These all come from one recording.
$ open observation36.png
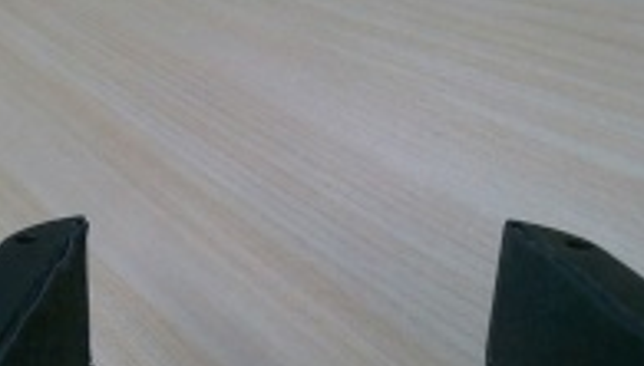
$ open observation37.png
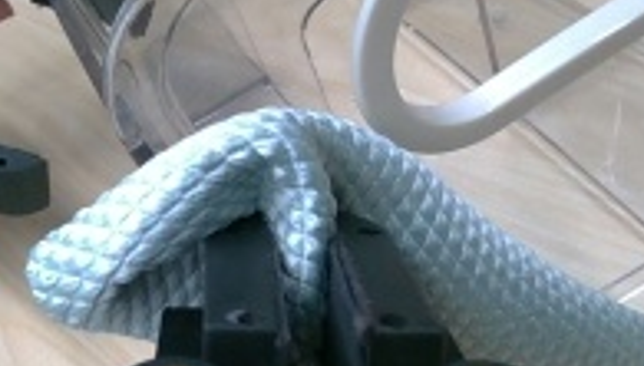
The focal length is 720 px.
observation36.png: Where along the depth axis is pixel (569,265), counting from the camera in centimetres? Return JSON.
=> {"value_cm": 8}
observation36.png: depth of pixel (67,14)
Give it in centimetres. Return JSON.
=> {"value_cm": 23}
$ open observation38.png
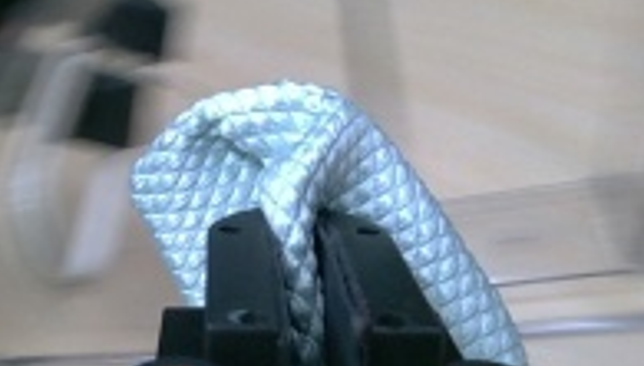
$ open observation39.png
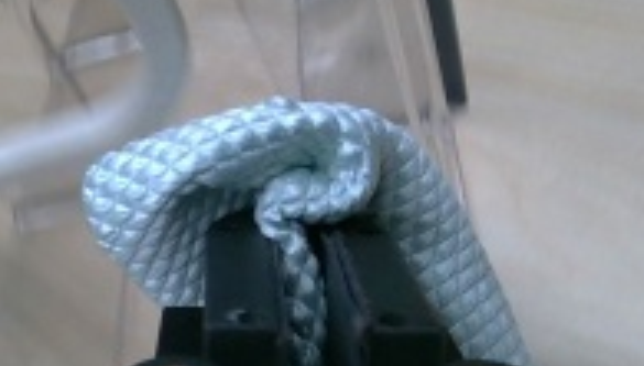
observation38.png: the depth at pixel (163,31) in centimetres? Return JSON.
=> {"value_cm": 24}
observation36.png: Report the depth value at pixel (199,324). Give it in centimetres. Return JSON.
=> {"value_cm": 15}
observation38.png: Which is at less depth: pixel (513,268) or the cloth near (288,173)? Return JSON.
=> {"value": "cloth near (288,173)"}
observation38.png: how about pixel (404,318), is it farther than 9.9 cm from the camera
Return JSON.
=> {"value": false}
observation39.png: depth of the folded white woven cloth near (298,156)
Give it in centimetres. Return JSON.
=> {"value_cm": 10}
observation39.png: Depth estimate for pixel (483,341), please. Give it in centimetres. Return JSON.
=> {"value_cm": 11}
